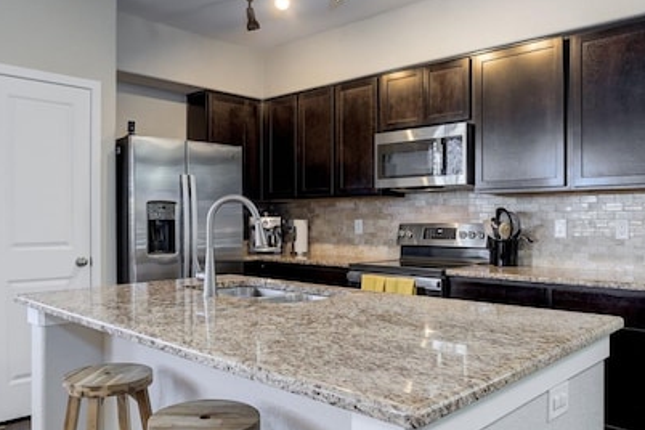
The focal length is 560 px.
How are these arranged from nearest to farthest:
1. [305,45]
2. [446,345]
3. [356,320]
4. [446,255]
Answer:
[446,345] → [356,320] → [446,255] → [305,45]

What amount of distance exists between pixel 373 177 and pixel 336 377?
311 centimetres

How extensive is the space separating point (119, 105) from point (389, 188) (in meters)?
2.21

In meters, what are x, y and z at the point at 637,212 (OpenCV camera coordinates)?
(1.77, -0.01, 3.14)

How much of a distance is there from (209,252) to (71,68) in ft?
7.13

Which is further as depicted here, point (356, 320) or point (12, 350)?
point (12, 350)

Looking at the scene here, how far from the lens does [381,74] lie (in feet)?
13.4

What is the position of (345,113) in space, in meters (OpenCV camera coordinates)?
(0.18, -0.78, 4.30)

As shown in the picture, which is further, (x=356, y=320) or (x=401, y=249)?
(x=401, y=249)

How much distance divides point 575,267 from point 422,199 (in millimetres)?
1212

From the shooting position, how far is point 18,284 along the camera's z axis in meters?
3.36

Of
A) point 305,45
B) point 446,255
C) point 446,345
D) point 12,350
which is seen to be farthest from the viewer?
point 305,45

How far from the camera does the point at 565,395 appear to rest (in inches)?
55.3

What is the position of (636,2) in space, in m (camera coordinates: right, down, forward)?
(1.62, -1.10, 2.90)

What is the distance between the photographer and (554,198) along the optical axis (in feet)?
11.4

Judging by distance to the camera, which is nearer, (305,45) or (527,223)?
(527,223)

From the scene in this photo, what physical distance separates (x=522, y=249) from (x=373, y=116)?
141cm

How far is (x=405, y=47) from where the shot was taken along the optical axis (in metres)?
3.97

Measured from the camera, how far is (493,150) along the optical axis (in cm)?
343

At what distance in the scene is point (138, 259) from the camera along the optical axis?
3.64m

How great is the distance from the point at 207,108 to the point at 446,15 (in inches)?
79.8

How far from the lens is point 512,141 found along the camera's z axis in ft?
11.0

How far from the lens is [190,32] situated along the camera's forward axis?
179 inches
